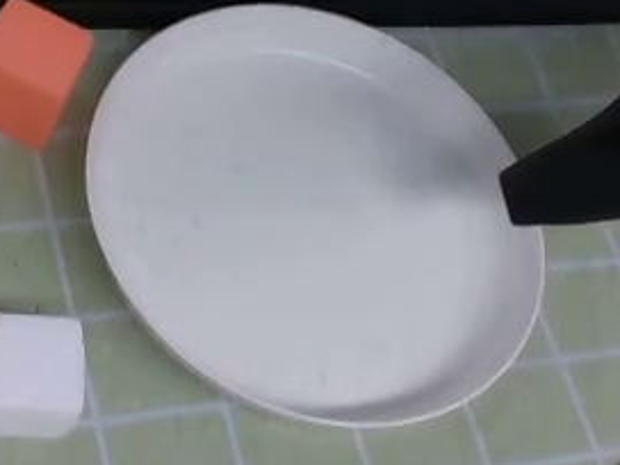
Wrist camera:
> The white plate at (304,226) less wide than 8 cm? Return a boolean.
false
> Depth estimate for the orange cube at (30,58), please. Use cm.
about 53.0 cm
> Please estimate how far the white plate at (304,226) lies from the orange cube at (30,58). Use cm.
about 13.4 cm
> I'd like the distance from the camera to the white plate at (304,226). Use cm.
about 57.2 cm
